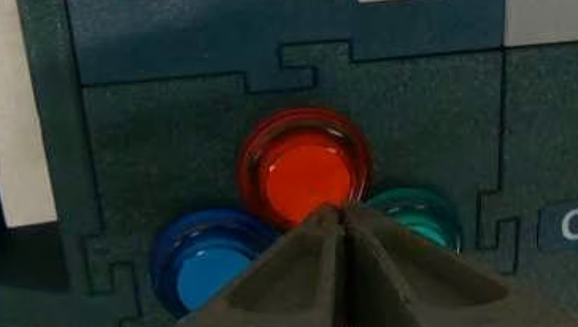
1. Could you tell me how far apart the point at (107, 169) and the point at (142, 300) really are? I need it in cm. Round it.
approx 4 cm
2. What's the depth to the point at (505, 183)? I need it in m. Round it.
The depth is 0.18 m.
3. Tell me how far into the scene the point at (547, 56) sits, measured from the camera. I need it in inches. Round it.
It's about 6 in away.
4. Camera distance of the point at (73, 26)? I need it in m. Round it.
Its depth is about 0.15 m.
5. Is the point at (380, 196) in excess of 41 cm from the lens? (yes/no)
No
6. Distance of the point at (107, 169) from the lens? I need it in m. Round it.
About 0.16 m.
